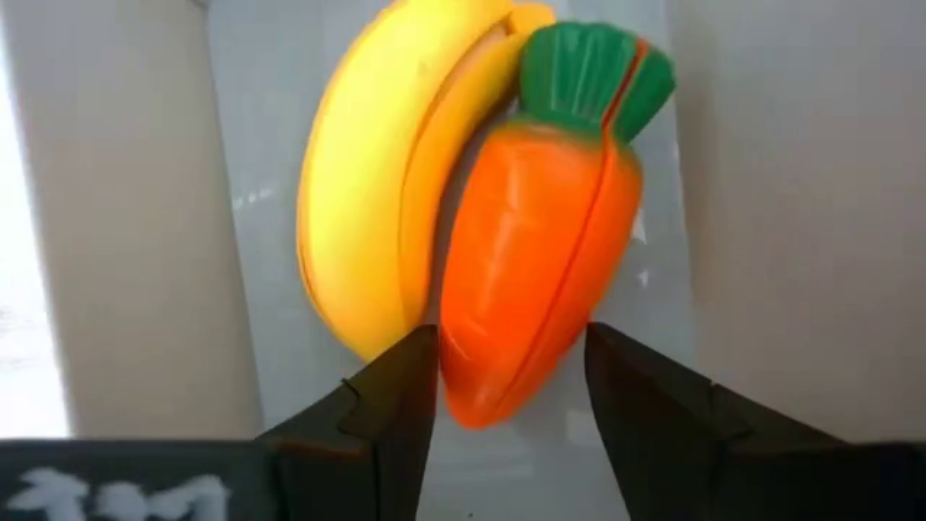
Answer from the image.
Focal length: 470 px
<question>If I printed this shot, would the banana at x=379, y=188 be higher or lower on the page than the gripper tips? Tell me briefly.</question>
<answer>In the shot, the banana at x=379, y=188 appears higher than the gripper tips.</answer>
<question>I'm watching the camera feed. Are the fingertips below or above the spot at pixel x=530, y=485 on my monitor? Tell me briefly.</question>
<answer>In the 2D image, the fingertips are above the spot at pixel x=530, y=485.</answer>
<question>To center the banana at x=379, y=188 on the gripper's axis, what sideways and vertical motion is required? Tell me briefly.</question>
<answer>Move the gripper 3.0cm to the left and 3.3cm up.</answer>
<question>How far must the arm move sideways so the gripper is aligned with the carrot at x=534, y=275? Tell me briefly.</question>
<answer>It's 0.5cm to the right.</answer>
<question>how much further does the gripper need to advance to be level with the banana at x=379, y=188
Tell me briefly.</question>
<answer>It's 1.1cm.</answer>
